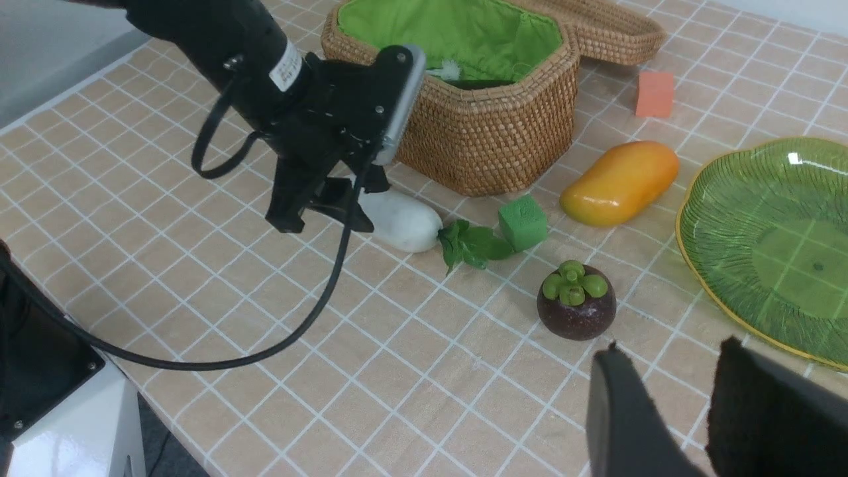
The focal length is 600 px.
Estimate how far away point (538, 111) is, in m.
0.560
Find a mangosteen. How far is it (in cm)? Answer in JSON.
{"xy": [575, 300], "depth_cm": 47.3}
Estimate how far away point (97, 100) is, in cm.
83.3
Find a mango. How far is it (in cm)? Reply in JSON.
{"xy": [631, 174], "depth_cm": 56.1}
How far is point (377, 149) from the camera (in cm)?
41.6
